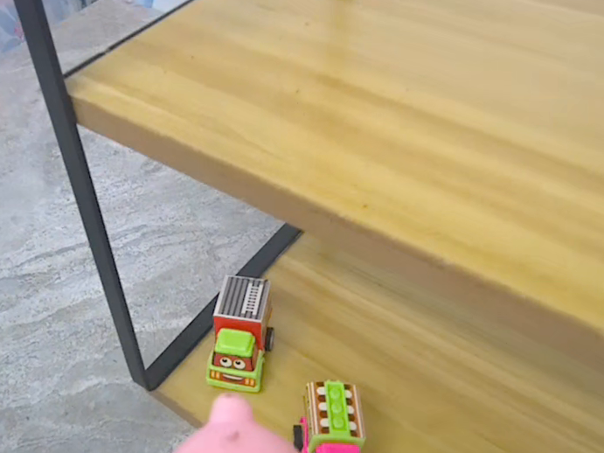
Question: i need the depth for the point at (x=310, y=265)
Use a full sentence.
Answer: The distance from the camera to the point at (x=310, y=265) is 15.1in.

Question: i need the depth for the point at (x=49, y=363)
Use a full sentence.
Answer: The distance from the camera to the point at (x=49, y=363) is 13.1in.

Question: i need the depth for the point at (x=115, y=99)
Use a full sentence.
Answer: The distance from the camera to the point at (x=115, y=99) is 7.9in.

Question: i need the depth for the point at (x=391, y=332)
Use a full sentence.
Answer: The distance from the camera to the point at (x=391, y=332) is 13.6in.

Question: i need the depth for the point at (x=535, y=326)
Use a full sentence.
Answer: The distance from the camera to the point at (x=535, y=326) is 5.7in.

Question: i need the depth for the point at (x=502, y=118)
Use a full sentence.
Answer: The distance from the camera to the point at (x=502, y=118) is 7.6in.

